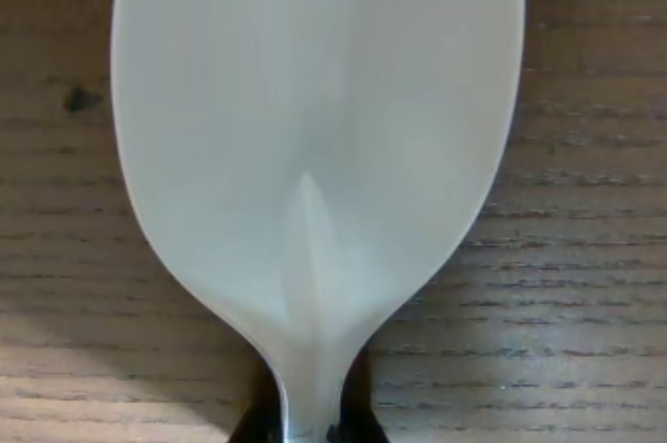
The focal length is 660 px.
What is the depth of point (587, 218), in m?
0.078
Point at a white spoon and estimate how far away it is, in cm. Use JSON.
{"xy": [321, 13], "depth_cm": 6.8}
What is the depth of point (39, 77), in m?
0.071
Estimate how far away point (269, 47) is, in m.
0.069
